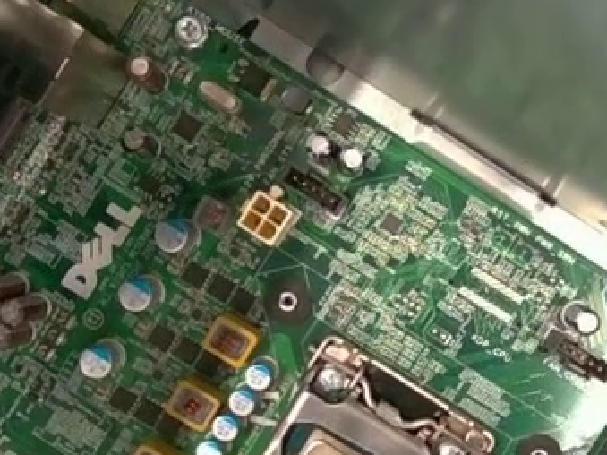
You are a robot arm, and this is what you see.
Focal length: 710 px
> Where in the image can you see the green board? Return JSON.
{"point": [65, 423]}
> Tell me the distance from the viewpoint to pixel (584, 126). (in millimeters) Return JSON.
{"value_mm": 112}
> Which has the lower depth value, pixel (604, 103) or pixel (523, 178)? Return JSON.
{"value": "pixel (604, 103)"}
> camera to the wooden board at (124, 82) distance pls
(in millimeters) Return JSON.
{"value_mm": null}
